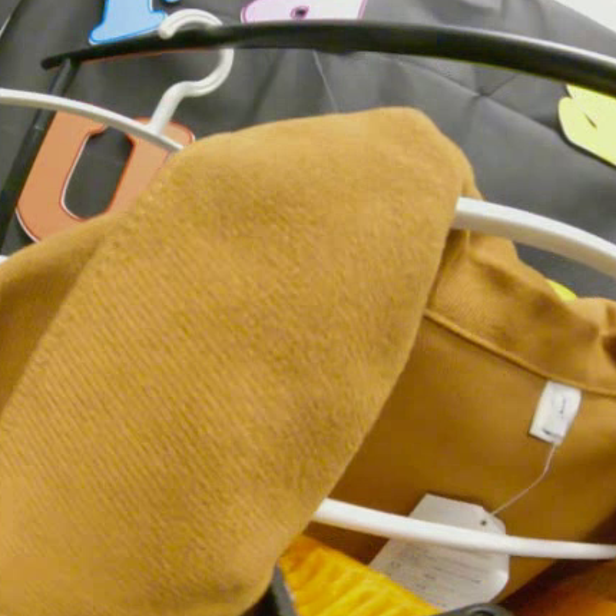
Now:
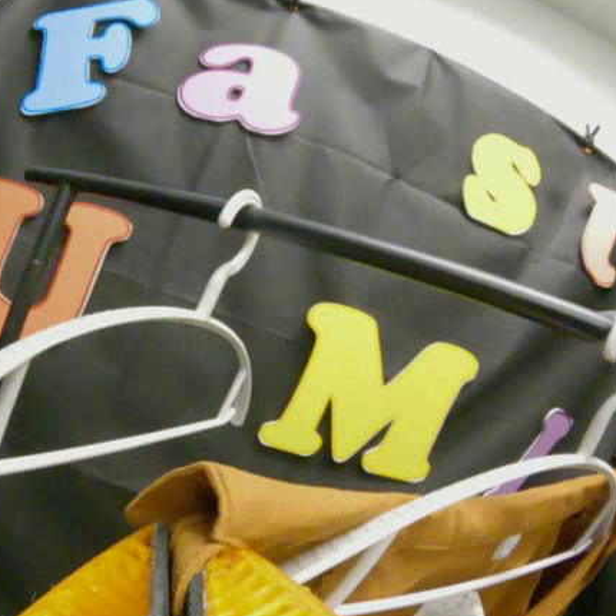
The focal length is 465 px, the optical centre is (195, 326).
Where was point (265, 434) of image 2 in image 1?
hidden
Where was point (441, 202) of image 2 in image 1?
[536, 123]
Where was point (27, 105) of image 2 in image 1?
[95, 36]
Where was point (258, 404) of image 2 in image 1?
hidden
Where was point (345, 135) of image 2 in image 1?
hidden
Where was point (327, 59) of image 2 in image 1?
out of view
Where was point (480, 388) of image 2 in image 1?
hidden
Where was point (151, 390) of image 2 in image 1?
hidden
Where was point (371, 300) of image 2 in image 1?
hidden
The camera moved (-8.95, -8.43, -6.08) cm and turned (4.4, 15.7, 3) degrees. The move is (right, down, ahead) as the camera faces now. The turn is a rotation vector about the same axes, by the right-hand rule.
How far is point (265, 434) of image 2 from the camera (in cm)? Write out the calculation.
Match in image 1: hidden, so can't triangulate
Depth ~ 69.6 cm
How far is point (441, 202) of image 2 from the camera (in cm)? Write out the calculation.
Match in image 1: (536, 123)
Lens distortion: too large to triangulate
Depth ~ 68.8 cm
